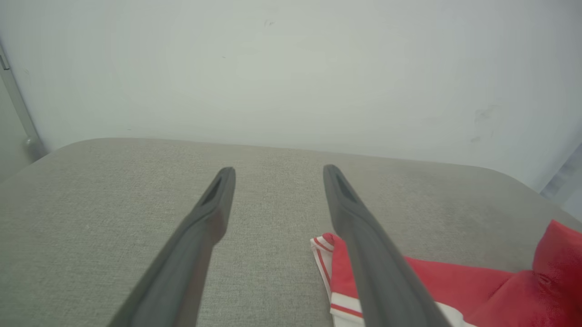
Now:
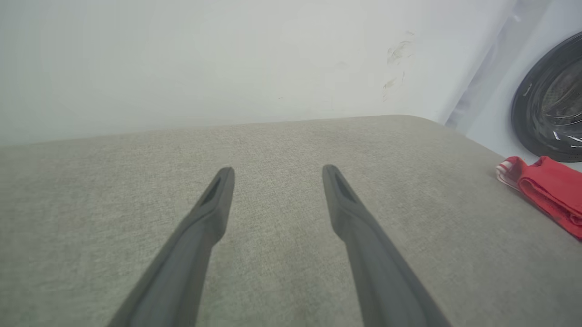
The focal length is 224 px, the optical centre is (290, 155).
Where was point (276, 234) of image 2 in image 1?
[372, 207]
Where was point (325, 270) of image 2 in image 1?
[395, 226]
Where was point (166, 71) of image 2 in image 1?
[308, 113]
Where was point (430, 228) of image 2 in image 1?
[465, 231]
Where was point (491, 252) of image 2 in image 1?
[506, 254]
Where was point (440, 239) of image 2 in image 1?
[469, 237]
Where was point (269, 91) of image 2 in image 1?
[370, 132]
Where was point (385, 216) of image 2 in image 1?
[436, 217]
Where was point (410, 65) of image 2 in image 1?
[503, 123]
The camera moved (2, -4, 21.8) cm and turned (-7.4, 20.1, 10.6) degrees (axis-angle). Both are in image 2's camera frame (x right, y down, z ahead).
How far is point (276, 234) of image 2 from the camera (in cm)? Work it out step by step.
Same point in image 1: (372, 207)
Lens distortion: small
Corrected for the turn = (372, 207) rotated by (7.4, -20.1, -10.6) degrees = (294, 167)
Parallax in y = 167 - 234 = -67 px
Pixels from centre = 167 - 155 = 12 px
Depth = (focal length · move down - pixels from centre · move ahead) / parallax = (224 · (-4) - 12 · 21.8) / (-67) = (-896 - 261.6) / (-67) = -1157.6 / (-67) = 17.3 cm
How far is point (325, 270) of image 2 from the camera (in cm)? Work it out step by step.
Same point in image 1: (395, 226)
Lens distortion: small
Corrected for the turn = (395, 226) rotated by (7.4, -20.1, -10.6) degrees = (316, 179)
Parallax in y = 179 - 270 = -91 px
Pixels from centre = 179 - 155 = 24 px
Depth = (focal length · move down - pixels from centre · move ahead) / parallax = (224 · (-4) - 24 · 21.8) / (-91) = (-896 - 523.2) / (-91) = -1419.2 / (-91) = 15.6 cm
